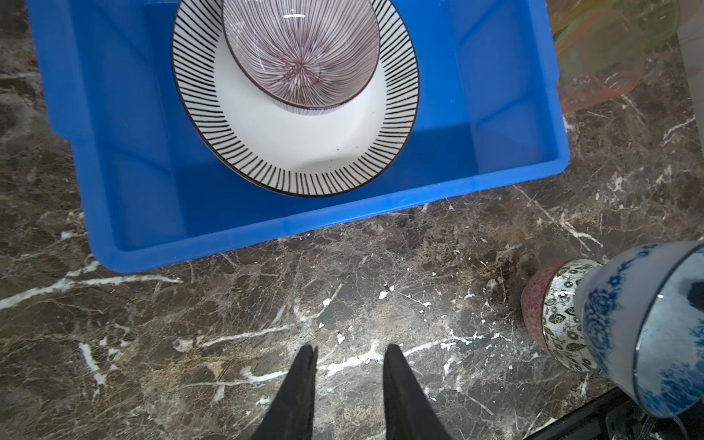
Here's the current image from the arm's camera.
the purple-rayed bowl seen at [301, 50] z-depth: 21.9 cm
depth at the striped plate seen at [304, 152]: 23.0 cm
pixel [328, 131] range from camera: 23.8 cm
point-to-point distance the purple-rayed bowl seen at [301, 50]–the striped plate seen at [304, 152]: 8.3 cm
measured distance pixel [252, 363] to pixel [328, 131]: 22.6 cm
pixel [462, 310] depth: 30.1 cm
